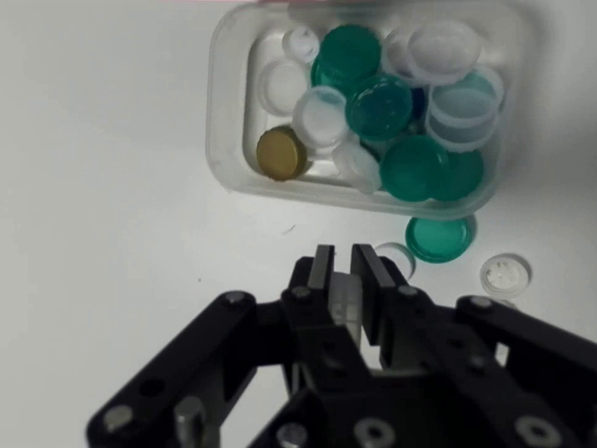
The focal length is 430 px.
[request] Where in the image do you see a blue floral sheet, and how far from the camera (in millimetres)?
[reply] No blue floral sheet in view
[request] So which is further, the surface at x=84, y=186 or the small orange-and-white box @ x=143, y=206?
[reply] Not in view
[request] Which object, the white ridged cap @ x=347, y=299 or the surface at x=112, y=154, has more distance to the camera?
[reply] surface at x=112, y=154
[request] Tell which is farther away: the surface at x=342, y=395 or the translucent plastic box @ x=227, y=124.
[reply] translucent plastic box @ x=227, y=124
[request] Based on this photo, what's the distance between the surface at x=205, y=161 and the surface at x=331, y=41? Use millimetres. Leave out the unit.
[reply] 134
